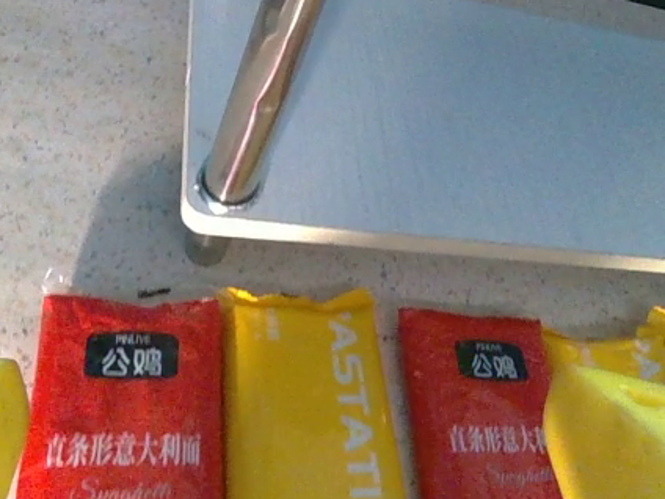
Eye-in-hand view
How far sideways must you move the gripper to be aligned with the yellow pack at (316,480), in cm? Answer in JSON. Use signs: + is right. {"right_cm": 1.4}
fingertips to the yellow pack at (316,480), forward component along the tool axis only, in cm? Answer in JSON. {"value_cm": 10.6}
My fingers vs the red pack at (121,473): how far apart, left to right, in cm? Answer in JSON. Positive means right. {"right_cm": -6.4}
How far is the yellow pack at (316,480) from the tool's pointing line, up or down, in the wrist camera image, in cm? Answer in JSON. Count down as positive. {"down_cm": 16.4}
